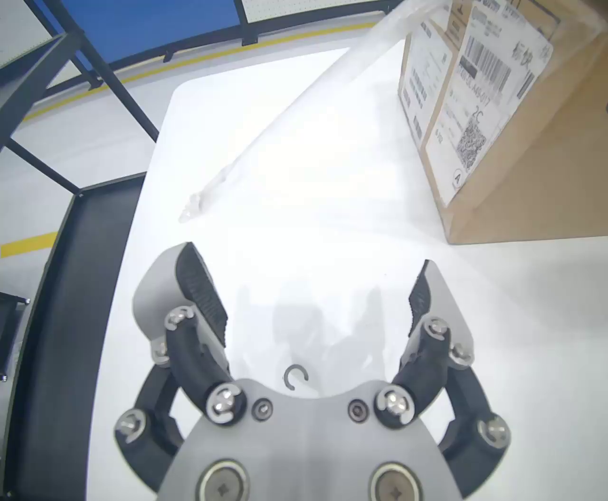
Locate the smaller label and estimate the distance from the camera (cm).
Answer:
[425, 80], 21.0 cm

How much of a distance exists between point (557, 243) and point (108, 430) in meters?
0.42

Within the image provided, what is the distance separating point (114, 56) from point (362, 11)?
2.04 meters

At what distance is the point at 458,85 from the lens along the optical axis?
0.506 feet

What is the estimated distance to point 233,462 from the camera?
0.156 ft

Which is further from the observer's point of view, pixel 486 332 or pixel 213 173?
pixel 213 173

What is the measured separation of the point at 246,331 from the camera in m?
0.20

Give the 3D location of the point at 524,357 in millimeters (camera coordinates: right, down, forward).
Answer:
(160, 80, 157)

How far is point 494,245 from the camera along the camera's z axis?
196mm

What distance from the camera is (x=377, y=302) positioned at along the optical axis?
0.19 m

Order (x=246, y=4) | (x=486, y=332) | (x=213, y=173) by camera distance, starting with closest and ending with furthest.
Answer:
1. (x=486, y=332)
2. (x=213, y=173)
3. (x=246, y=4)

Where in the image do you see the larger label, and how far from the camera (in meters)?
[494,95], 0.122 meters

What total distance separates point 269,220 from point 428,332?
7.53 inches

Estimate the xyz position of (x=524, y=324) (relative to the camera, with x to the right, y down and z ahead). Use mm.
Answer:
(167, 58, 167)

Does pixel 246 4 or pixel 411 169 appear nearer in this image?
pixel 411 169

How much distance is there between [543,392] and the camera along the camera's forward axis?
147mm

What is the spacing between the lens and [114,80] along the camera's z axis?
16.43 inches

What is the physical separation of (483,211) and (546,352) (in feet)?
0.39

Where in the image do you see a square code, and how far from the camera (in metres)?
[472, 143], 0.149 metres

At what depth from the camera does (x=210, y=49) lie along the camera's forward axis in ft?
5.84

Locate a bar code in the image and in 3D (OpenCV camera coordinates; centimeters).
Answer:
(494, 58), at (10.3, -10.8, 11.5)
